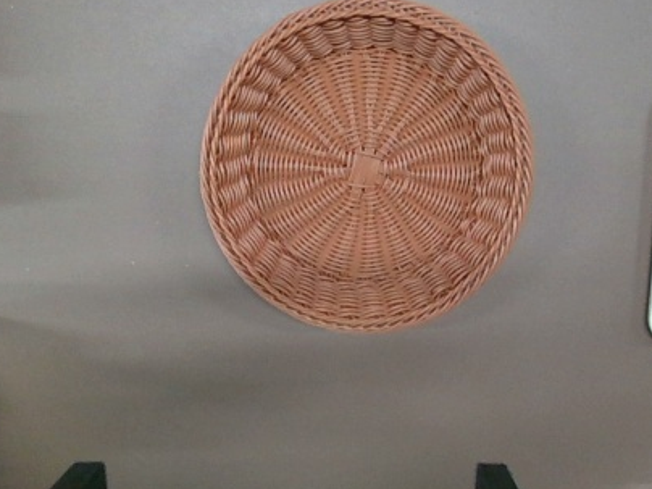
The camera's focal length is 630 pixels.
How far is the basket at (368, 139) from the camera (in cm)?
55.1
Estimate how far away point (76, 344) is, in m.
0.632
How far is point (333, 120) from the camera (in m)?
0.582
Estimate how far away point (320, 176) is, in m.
0.593
